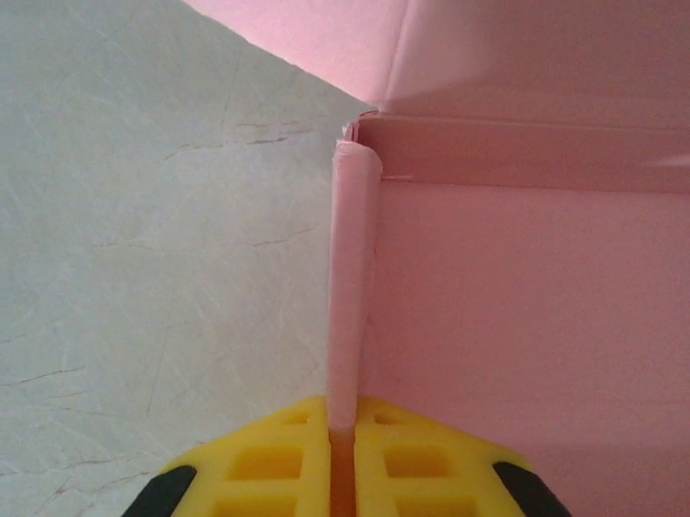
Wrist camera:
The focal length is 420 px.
Depth estimate for the spot at pixel (191, 444), please. Measure in centimeters. Tell me briefly. Answer: About 11.6 centimetres.
Depth estimate for the box floor near (518, 324), please. Measure in centimeters. Tell me briefly. Answer: About 11.3 centimetres.
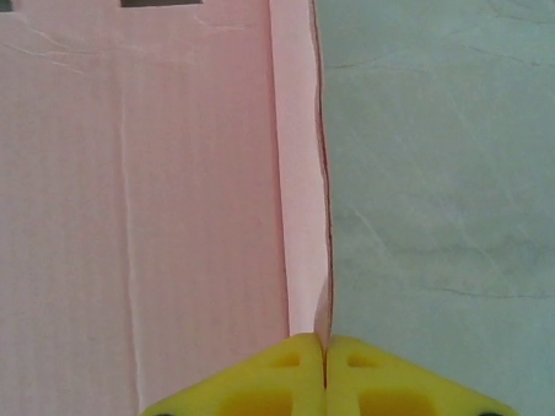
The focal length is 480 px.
Depth estimate for the panel near (116, 166), please. Measure in centimeters. Tell me briefly. Answer: About 12.5 centimetres.
Depth estimate for the spot at pixel (524, 302), please. Measure in centimeters. Tell me briefly. Answer: About 14.7 centimetres.
